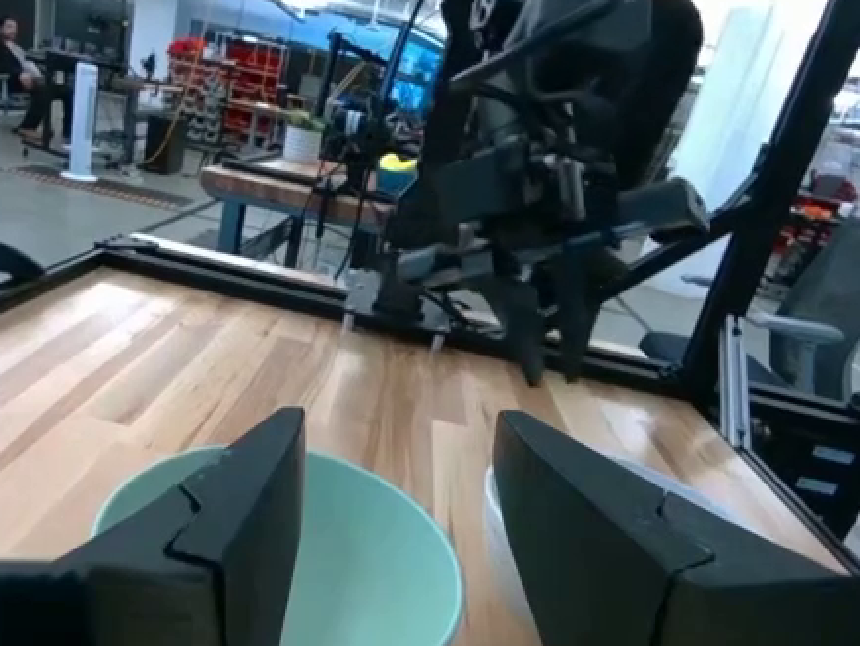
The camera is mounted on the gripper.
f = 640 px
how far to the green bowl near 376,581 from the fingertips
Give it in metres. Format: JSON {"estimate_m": 0.209}
